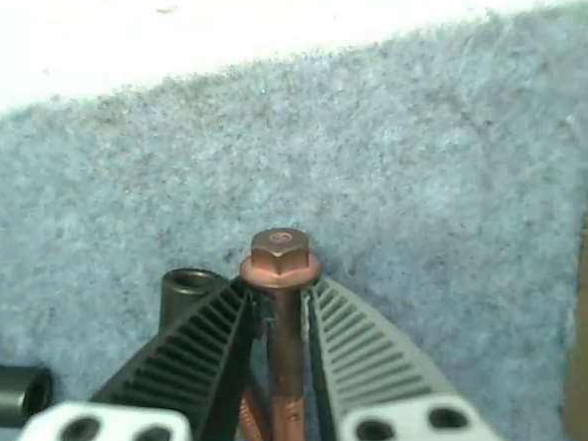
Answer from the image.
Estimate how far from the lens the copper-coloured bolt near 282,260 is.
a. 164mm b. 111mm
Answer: b.
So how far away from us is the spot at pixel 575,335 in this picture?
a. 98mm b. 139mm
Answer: b.
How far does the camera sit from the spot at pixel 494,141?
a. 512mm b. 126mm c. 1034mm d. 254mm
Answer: b.
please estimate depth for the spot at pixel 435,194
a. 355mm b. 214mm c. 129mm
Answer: c.
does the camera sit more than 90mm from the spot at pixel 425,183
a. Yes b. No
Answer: a.
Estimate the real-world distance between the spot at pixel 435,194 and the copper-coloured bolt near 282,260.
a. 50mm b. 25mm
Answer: a.
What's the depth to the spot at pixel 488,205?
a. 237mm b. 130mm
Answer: b.
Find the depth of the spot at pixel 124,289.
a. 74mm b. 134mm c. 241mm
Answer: b.
